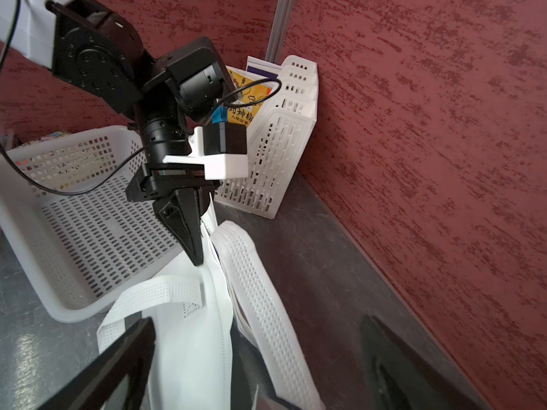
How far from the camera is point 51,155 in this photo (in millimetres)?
422

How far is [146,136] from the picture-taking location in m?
0.245

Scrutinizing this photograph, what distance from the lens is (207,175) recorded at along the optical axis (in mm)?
202

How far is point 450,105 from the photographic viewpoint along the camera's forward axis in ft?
1.428

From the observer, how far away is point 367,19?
51.2cm

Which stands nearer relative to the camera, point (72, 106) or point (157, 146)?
point (157, 146)

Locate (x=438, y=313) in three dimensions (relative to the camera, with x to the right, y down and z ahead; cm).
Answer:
(35.7, 22.1, 54.0)

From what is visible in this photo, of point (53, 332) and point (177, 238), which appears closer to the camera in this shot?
point (177, 238)

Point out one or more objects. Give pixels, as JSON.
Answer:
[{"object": "bag", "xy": [192, 337]}]

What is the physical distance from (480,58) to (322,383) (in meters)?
0.559

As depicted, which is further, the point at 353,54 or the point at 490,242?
the point at 353,54

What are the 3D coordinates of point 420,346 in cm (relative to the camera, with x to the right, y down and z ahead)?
(30.0, 27.2, 50.8)

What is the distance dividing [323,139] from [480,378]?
59.6 cm

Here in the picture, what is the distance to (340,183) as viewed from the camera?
67.3cm

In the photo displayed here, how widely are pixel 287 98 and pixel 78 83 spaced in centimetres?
35.6

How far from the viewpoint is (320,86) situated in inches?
25.67

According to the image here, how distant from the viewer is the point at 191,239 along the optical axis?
24.4cm

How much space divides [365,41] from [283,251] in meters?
0.480
